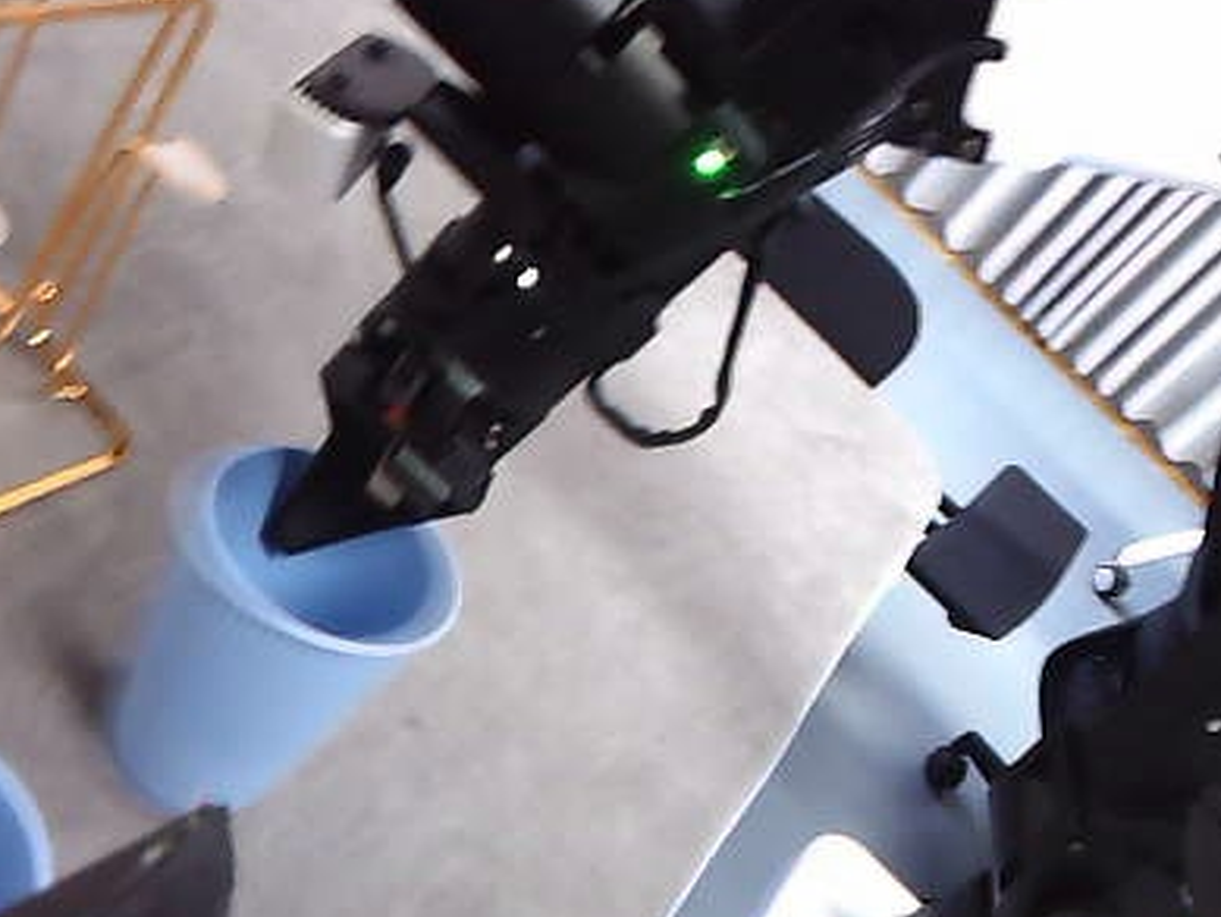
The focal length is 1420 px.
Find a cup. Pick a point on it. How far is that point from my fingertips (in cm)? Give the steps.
Where the fingertips would meet: at (713, 845), depth ≈ 13.3 cm
Cup: at (268, 648), depth ≈ 40.7 cm
Ahead = object depth − fingertip depth = 40.7 − 13.3 = 27.4 cm
Right of the fingertips ≈ -12.7 cm
Down from the fingertips ≈ -0.1 cm
Total distance = √(ahead² + right² + down²) = √(27.4² + (-12.7)² + (-0.1)²) = 30.2 cm
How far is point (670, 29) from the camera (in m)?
0.35
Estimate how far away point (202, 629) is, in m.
0.41
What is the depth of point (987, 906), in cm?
61.8
